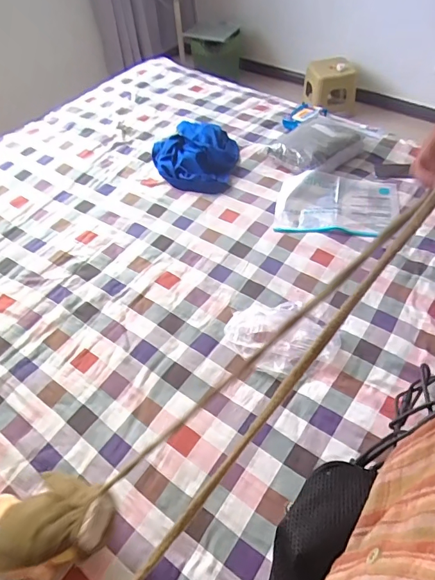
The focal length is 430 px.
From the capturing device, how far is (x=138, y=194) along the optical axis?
1269mm

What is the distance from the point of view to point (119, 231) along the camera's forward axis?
119.6 cm

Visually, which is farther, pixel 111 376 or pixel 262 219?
pixel 262 219

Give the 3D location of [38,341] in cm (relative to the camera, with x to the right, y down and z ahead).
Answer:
(-41.5, 11.9, 98.8)

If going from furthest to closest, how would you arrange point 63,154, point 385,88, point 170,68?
point 385,88
point 170,68
point 63,154

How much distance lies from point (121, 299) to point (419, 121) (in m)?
1.983

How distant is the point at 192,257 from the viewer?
1.128 m

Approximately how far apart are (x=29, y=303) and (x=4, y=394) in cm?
23.9

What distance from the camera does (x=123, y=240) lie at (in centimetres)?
117.6

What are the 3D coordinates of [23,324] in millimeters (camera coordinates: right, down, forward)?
(-461, 83, 1016)

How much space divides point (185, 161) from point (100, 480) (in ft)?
2.891

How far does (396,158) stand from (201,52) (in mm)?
1406

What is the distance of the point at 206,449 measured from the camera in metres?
0.813

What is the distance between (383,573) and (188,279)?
897mm

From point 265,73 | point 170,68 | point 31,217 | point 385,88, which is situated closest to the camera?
point 31,217

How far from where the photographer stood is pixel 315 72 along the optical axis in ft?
6.856

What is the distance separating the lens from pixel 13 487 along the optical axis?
784 mm

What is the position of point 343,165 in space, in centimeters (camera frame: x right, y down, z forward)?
(38.6, -38.0, 130.8)

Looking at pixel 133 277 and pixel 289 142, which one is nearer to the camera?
pixel 133 277

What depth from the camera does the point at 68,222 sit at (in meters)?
1.202

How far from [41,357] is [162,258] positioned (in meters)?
0.381

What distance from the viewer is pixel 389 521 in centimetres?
27.2
